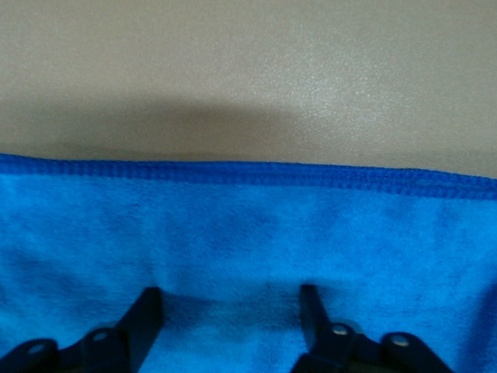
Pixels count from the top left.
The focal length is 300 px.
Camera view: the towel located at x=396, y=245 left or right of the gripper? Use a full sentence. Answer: For alignment with the towel located at x=396, y=245, the direction of travel is right.
